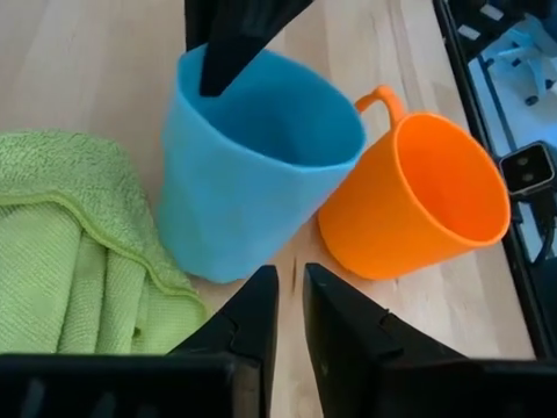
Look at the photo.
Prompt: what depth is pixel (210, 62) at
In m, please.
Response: 0.169m

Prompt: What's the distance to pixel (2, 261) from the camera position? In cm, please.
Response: 15.0cm

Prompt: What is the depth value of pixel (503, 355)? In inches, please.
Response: 12.2in

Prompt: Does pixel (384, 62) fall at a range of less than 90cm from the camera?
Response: Yes

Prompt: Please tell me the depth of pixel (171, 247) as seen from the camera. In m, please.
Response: 0.201m

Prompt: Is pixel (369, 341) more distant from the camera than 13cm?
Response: No

